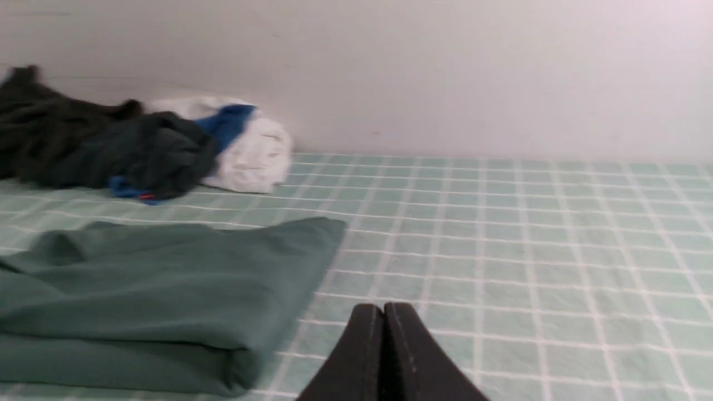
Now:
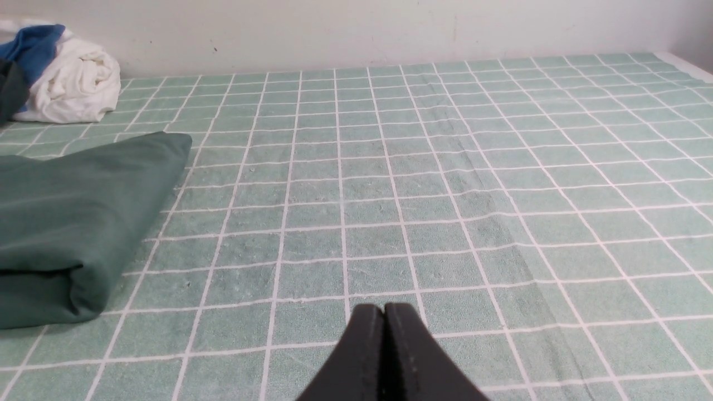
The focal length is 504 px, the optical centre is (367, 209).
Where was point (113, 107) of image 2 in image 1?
[282, 180]
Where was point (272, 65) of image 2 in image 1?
[422, 150]
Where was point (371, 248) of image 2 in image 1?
[505, 366]
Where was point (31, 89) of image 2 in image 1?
[219, 159]
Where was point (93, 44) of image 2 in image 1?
[275, 123]
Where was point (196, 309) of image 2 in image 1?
out of view
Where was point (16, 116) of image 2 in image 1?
[203, 180]
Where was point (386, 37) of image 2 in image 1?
[539, 131]
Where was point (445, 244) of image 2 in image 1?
[586, 377]
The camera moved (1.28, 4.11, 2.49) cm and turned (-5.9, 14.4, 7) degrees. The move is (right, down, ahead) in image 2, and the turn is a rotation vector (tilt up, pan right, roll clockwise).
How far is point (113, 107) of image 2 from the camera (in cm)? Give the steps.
In image 1: (282, 180)
Lens distortion: small
Corrected for the turn = (282, 180) rotated by (5.9, -14.4, -7) degrees = (135, 143)
Disparity in y = 143 - 107 = 36 px
Pixels from centre = 143 - 209 = -66 px
Depth = (focal length · move down - pixels from centre · move ahead) / disparity = (504 · 4.11 - (-66) · 2.49) / 36 = (2071.44 - (-164.34)) / 36 = 2235.78 / 36 = 62.1 cm
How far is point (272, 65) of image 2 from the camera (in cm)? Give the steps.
In image 1: (422, 150)
Lens distortion: small
Corrected for the turn = (422, 150) rotated by (5.9, -14.4, -7) degrees = (284, 97)
Disparity in y = 97 - 65 = 32 px
Pixels from centre = 97 - 209 = -112 px
Depth = (focal length · move down - pixels from centre · move ahead) / disparity = (504 · 4.11 - (-112) · 2.49) / 32 = (2071.44 - (-278.88)) / 32 = 2350.32 / 32 = 73.4 cm
